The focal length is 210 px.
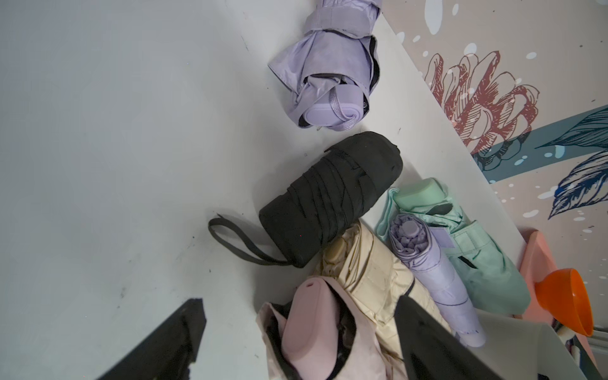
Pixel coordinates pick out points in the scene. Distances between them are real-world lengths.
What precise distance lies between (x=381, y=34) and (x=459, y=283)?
35.0 cm

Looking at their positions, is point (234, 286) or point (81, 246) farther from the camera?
point (234, 286)

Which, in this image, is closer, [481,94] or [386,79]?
[386,79]

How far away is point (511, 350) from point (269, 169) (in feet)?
1.07

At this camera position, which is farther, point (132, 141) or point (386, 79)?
point (386, 79)

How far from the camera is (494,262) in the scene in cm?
23.9

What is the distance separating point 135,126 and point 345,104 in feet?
0.53

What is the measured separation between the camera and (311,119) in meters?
0.20

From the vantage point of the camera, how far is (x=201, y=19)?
0.19 meters

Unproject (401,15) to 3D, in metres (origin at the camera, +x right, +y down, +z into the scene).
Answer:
(0.184, -0.290, 0.386)

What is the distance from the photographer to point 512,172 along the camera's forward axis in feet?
1.52

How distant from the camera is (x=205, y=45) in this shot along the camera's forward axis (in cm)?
18.9

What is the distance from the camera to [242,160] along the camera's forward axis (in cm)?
18.5

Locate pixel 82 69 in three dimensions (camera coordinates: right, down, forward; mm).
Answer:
(-145, -72, 141)

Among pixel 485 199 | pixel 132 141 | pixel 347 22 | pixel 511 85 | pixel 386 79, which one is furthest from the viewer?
pixel 485 199

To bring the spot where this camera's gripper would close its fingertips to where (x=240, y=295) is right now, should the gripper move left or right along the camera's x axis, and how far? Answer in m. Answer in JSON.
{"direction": "left", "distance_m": 0.045}

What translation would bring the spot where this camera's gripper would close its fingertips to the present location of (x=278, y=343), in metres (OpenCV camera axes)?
(-0.013, 0.037, 0.030)

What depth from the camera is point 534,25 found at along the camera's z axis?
1.051 feet

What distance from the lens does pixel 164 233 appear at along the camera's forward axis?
0.15 m

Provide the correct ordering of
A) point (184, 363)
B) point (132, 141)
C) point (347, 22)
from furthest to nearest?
1. point (347, 22)
2. point (132, 141)
3. point (184, 363)

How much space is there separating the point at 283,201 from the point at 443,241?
19.4 centimetres

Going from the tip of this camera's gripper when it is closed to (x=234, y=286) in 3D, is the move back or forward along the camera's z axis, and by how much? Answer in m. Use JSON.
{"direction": "forward", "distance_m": 0.066}

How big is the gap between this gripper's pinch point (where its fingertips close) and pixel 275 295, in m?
0.09

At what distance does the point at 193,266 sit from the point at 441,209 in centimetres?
24.6

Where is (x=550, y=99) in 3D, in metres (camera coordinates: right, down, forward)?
(0.431, -0.138, 0.364)

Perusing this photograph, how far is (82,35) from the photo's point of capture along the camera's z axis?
145mm
